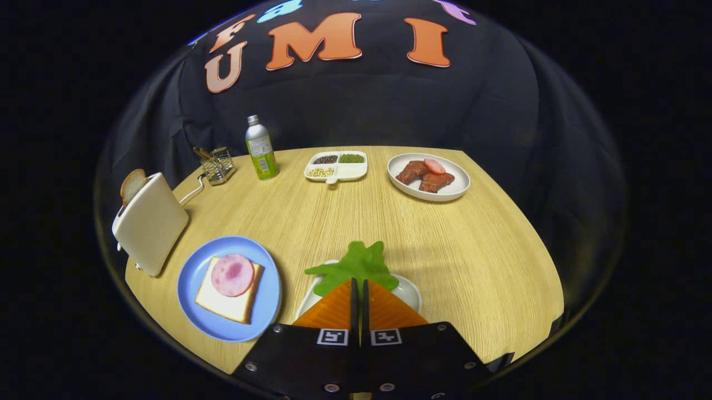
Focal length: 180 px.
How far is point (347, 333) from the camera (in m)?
0.065
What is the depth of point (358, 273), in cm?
15.9
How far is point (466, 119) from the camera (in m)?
0.545
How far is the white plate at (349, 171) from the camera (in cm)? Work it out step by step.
True size ≈ 16.6 cm
Opposite edges: (304, 168), (367, 165)
Size in the image = √((367 - 304)² + (168 - 165)²) = 63 px
Distance = focal length × true size / size in the image = 180 × 16.6 / 63 = 47.4 cm
